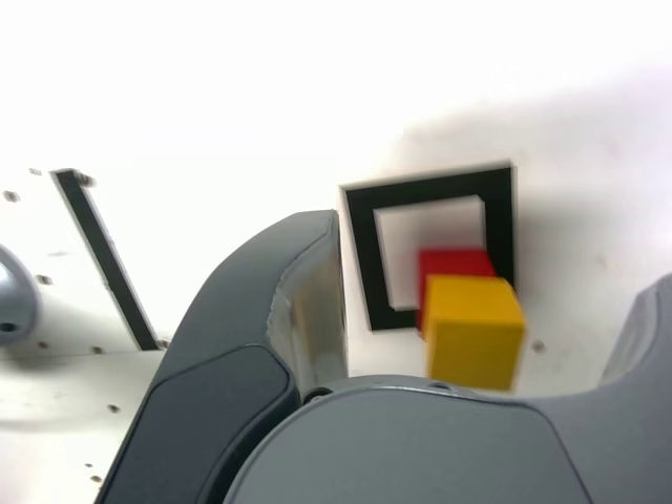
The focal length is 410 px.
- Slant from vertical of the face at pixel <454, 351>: 88°
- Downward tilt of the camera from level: 63°
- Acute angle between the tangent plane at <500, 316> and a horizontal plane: 85°
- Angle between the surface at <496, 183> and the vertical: 90°
